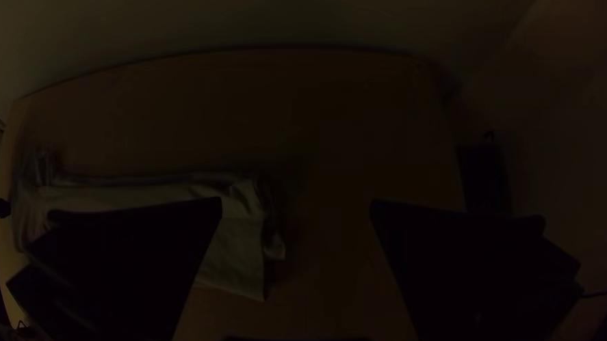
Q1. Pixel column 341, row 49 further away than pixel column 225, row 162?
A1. Yes

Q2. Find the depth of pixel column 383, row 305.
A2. 0.27 metres from the camera.

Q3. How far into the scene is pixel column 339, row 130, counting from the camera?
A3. Roughly 0.33 metres from the viewpoint.

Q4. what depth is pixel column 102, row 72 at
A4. 0.32 metres or so.

